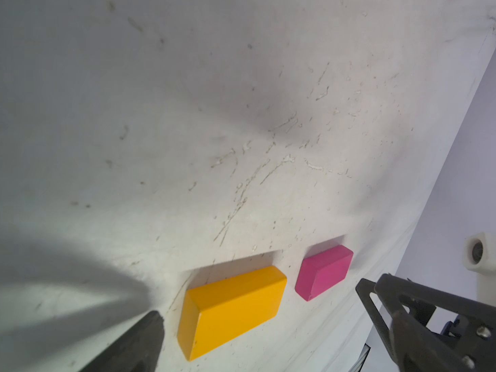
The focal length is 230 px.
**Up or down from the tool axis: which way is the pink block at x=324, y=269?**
You'd move down.

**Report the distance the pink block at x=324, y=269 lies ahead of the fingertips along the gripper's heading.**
I'd say 74 millimetres.

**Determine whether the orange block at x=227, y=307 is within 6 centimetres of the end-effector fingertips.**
Yes.

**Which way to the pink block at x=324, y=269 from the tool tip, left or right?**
The pink block at x=324, y=269? right.

